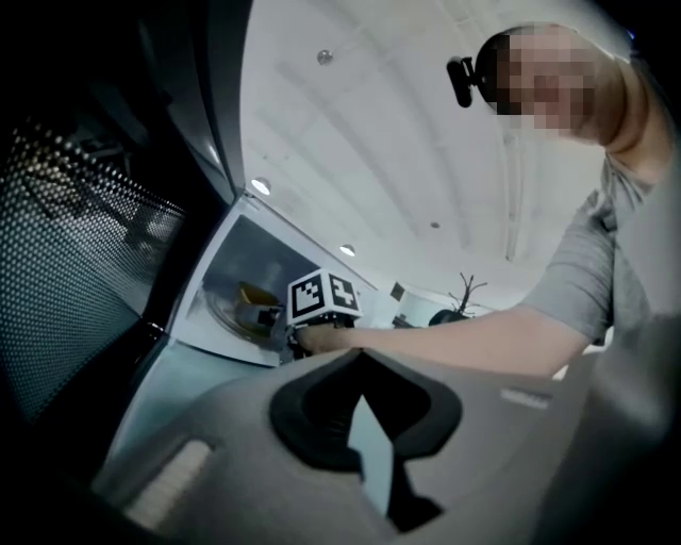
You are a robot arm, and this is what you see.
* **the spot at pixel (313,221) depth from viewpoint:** 6.91 m
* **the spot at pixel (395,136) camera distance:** 2.38 m
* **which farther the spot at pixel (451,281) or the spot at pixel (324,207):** The spot at pixel (324,207)
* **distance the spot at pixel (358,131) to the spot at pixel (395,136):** 0.77 m
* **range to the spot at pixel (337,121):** 2.50 m
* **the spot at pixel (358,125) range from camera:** 2.47 m
